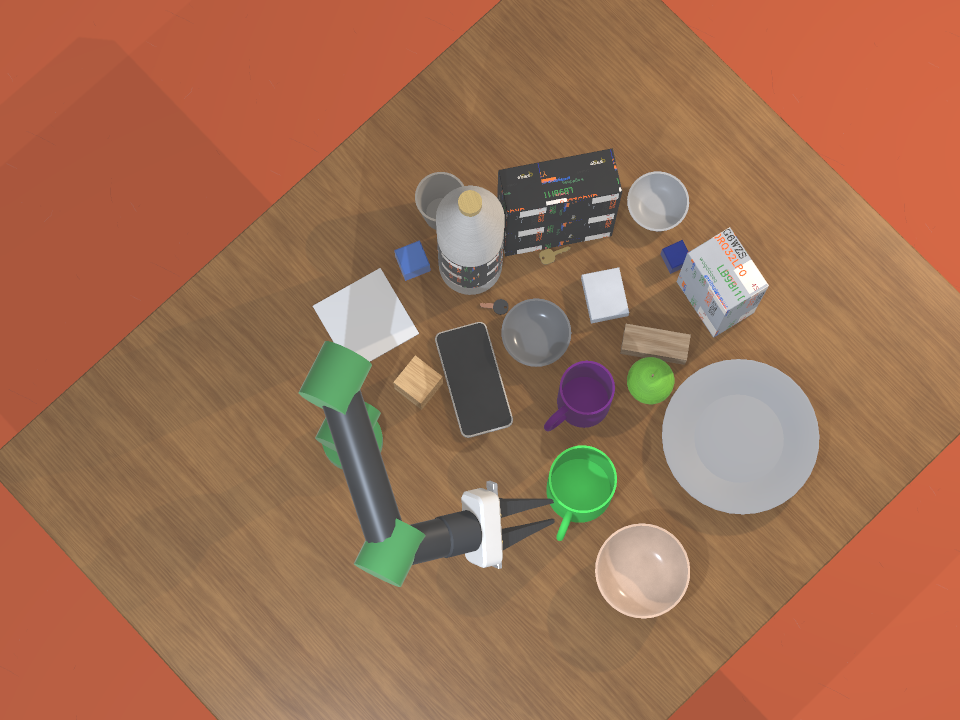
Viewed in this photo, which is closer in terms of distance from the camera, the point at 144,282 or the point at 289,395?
the point at 289,395

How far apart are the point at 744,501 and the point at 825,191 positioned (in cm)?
45.5

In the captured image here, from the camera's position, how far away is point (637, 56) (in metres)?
3.10

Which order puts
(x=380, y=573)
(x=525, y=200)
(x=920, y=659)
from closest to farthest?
(x=380, y=573)
(x=525, y=200)
(x=920, y=659)

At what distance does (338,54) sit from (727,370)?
1151 millimetres

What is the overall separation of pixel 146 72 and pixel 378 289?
98.5 cm

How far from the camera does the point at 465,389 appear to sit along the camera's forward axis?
2.99 metres

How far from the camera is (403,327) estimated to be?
3.01 meters

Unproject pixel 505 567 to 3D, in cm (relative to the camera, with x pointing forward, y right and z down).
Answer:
(294.7, 3.4, 27.8)

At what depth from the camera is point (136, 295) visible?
3.73 m

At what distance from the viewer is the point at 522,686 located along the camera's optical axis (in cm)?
291.4

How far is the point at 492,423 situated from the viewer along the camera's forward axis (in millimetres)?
2978

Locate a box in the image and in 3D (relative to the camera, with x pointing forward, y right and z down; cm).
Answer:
(605, 295), at (300.1, 17.2, -8.8)

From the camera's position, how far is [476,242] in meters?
2.78

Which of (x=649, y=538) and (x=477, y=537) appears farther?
(x=649, y=538)

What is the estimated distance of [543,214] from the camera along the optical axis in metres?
2.86

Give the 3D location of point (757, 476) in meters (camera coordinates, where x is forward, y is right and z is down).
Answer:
(2.969, 0.375, 0.158)

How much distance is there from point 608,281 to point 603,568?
394mm

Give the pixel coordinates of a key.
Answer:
(551,255)
